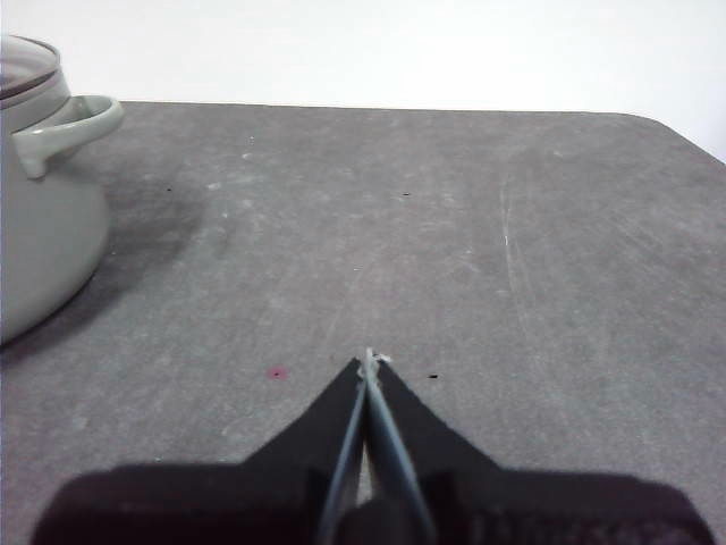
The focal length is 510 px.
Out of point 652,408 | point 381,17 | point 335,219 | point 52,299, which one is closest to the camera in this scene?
point 652,408

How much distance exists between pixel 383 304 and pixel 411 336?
0.04 metres

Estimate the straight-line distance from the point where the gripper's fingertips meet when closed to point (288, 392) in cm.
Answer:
16.8

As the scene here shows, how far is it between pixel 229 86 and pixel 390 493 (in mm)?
704

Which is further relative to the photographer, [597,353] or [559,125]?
[559,125]

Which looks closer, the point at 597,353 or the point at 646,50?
the point at 597,353

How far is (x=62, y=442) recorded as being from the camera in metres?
0.25

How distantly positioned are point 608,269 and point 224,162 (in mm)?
388

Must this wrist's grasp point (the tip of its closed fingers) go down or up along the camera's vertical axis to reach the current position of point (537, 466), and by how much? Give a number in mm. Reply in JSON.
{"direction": "down", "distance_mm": 64}

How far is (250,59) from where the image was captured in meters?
0.68

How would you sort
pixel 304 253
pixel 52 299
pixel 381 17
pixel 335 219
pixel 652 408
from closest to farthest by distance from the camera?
pixel 652 408 → pixel 52 299 → pixel 304 253 → pixel 335 219 → pixel 381 17

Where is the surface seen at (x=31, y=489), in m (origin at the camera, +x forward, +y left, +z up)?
(0.227, 0.152, -0.098)

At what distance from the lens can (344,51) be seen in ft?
2.21

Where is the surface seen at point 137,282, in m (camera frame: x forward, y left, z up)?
(0.361, 0.165, -0.008)

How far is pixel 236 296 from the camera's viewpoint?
0.35 m

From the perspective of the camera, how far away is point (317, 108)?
0.72 m

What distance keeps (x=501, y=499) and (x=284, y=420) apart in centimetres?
22.4

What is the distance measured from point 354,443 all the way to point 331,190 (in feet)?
1.37

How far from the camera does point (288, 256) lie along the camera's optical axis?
0.40m

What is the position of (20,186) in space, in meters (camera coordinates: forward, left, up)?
(0.265, 0.181, 0.044)

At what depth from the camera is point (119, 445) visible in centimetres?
24.9

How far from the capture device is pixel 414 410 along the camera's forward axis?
0.10 metres

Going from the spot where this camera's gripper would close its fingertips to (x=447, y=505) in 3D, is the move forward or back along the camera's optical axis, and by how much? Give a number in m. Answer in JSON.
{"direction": "back", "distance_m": 0.064}

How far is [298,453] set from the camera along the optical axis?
0.08 m

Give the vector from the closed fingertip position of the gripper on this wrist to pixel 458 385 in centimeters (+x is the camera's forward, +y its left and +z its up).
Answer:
(16.4, -4.8, -3.5)

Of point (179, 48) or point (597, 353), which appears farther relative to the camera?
point (179, 48)

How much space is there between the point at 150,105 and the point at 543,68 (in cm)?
53.5
